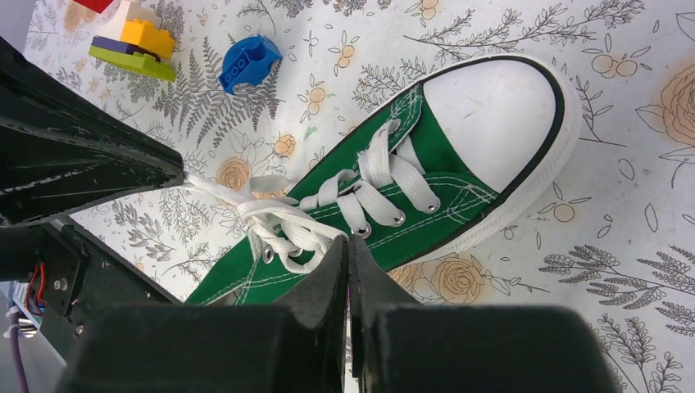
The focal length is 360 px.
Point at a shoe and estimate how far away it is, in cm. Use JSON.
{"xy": [450, 160], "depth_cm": 16.3}
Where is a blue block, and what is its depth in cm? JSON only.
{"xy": [252, 55], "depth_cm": 26.8}
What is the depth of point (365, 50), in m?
0.24
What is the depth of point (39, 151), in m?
0.16
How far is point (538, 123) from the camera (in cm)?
15.1
